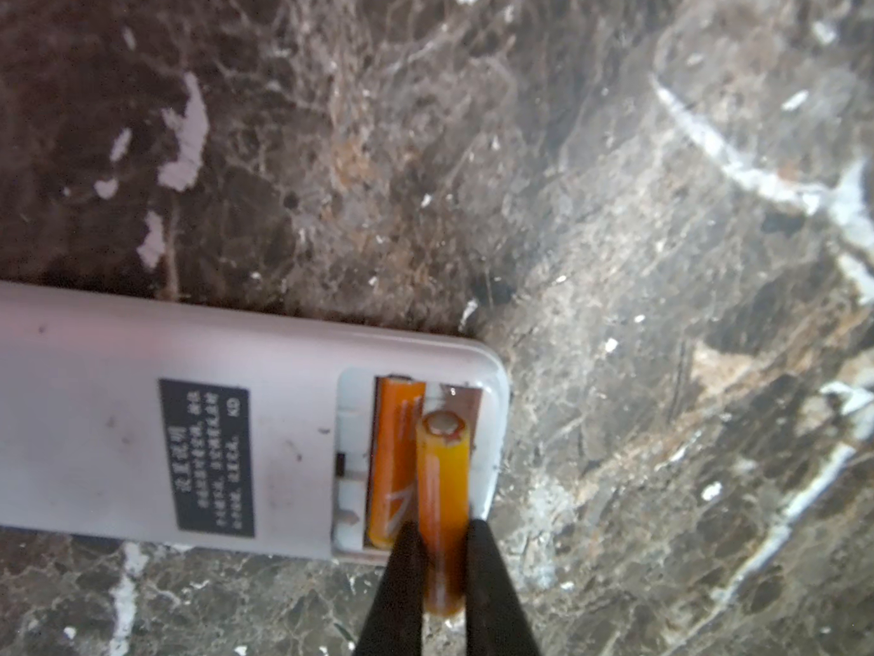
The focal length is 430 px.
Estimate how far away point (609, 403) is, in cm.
10.5
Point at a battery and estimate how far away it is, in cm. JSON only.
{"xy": [443, 504], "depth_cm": 8.2}
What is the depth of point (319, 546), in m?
0.10
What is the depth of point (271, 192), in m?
0.09
